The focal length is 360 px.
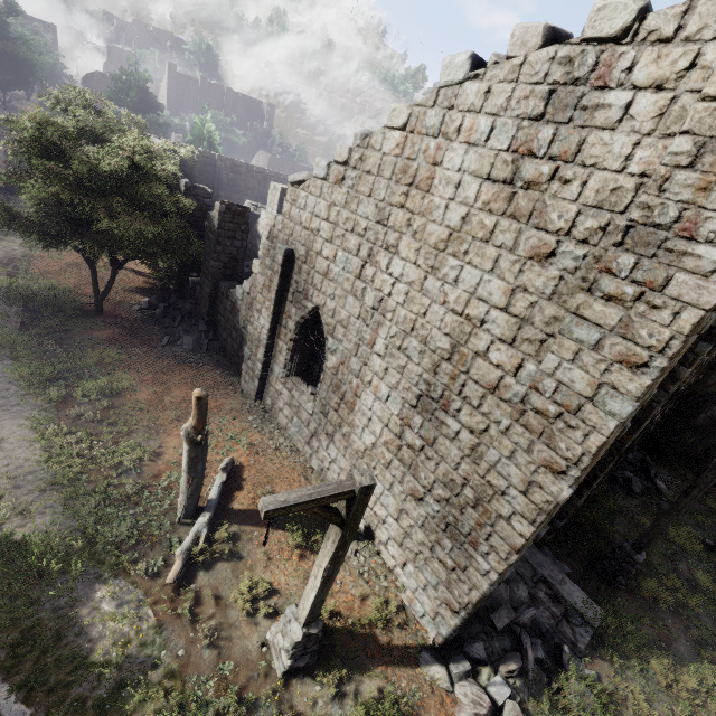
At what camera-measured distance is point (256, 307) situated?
1267 cm

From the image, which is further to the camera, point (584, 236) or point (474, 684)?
point (474, 684)

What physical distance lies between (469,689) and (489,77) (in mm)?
11192

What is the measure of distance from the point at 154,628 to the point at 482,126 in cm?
1095

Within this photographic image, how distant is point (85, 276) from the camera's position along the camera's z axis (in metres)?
19.1

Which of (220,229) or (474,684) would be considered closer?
(474,684)

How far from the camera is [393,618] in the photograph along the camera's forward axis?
8016 millimetres

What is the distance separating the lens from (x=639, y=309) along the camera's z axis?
15.3 feet

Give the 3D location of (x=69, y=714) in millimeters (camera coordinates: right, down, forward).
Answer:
(-4429, 5478, 5504)

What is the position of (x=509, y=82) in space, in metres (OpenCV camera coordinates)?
(2.48, -4.51, 5.86)

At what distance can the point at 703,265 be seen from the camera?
418 cm

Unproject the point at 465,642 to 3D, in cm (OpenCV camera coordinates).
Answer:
(234, 618, 777)

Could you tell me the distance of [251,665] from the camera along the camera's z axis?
21.7ft

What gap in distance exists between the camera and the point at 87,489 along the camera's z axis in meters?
8.73

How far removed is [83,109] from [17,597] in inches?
724

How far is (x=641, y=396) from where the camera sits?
4789 millimetres

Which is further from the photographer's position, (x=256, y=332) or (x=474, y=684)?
(x=256, y=332)

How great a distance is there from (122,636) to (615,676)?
412 inches

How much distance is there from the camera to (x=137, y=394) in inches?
482

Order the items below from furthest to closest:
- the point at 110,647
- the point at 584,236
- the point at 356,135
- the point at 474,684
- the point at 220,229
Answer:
the point at 220,229, the point at 356,135, the point at 474,684, the point at 110,647, the point at 584,236

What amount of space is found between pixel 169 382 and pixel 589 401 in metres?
13.1

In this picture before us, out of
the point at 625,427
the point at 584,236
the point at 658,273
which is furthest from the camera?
the point at 625,427

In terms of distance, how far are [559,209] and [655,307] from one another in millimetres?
2003
